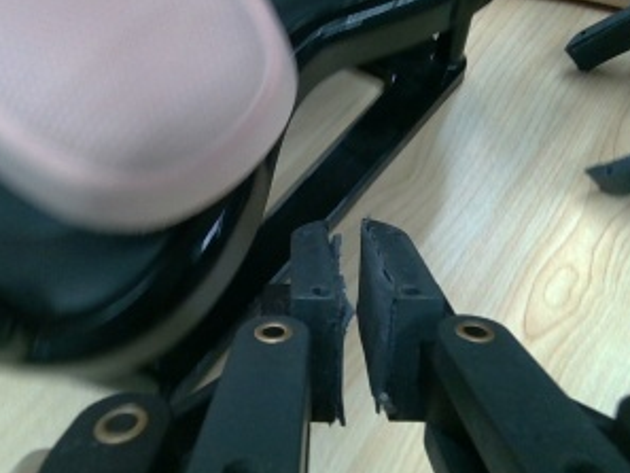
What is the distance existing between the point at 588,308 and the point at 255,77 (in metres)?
0.192

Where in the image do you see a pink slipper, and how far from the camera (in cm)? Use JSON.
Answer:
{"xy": [60, 85], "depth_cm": 10.5}

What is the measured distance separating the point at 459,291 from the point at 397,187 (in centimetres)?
6.6

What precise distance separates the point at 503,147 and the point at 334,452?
0.186 meters

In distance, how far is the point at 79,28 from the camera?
111 millimetres

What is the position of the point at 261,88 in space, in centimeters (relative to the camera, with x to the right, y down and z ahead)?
(-1.4, -3.9, 12.2)

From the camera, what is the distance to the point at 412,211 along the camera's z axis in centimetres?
25.0

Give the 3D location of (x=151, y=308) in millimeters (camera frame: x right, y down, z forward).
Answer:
(-45, 20, 125)

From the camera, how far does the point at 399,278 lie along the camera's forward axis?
8.4 cm

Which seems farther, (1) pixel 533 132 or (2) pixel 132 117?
(1) pixel 533 132

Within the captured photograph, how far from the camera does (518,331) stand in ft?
0.716

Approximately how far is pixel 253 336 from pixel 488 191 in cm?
21.2

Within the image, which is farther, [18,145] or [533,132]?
[533,132]

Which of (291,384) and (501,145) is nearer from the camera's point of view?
(291,384)

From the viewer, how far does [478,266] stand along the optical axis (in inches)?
9.20

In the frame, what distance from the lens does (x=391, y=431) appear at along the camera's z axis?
0.666 ft

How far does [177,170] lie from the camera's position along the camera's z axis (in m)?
0.111

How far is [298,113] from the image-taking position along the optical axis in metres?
0.284
